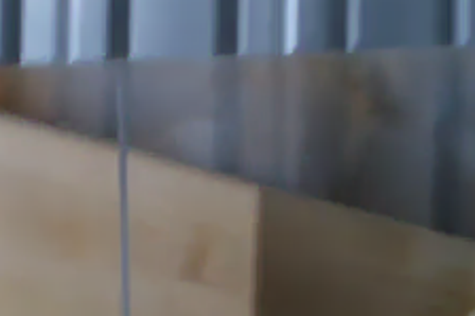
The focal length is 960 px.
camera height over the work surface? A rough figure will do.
The camera is 35 centimetres above the work surface.
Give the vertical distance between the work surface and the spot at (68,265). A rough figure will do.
The spot at (68,265) is 2 centimetres above the work surface.
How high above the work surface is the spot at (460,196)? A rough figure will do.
The spot at (460,196) is 0 centimetres above the work surface.
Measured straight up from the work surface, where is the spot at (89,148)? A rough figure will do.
Relative to the work surface, the height of the spot at (89,148) is 2 centimetres.
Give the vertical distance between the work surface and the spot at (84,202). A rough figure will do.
The spot at (84,202) is 2 centimetres above the work surface.
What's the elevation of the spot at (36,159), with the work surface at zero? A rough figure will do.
The spot at (36,159) is 2 centimetres above the work surface.
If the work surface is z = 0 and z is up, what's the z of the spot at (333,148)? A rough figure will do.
Measured up from the work surface, the spot at (333,148) is at 0 centimetres.
